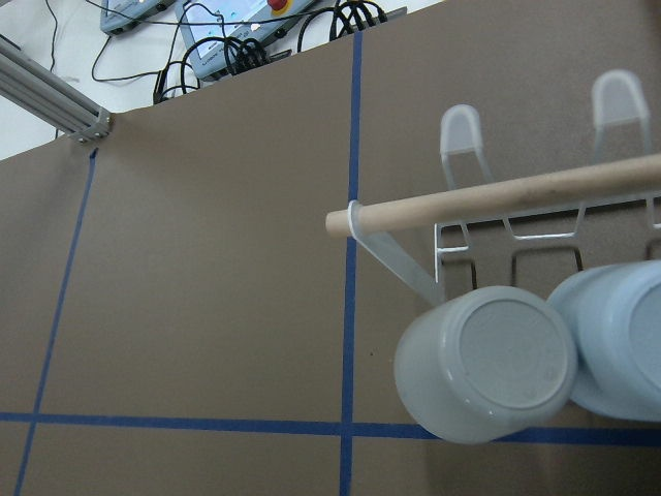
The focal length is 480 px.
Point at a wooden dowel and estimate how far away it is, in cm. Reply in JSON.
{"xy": [632, 176], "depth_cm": 17.7}
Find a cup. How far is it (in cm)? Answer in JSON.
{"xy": [485, 364], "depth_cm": 19.1}
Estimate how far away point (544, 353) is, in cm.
19.1
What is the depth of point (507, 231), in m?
0.361
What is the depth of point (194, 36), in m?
0.785
